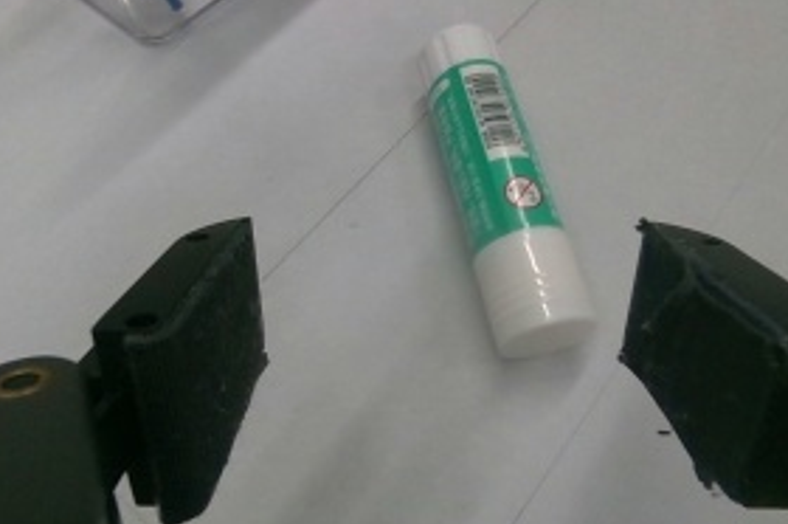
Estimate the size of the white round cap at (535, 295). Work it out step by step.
Real size ≈ 3.2 cm
Edges: (516, 232), (552, 351)
Apparent size = √((552 − 516)² + (351 − 232)²) = 124 px
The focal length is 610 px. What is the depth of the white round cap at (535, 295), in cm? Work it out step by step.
Distance from the camera = focal length × real size ÷ apparent size = 610 × 3.2 ÷ 124 = 15.7 cm
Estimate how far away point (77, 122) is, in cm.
19.0
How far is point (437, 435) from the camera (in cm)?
15.7
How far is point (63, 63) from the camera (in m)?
0.199
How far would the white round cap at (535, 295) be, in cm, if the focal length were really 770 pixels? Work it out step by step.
Distance from the camera = focal length × real size ÷ apparent size = 770 × 3.2 ÷ 124 = 19.9 cm
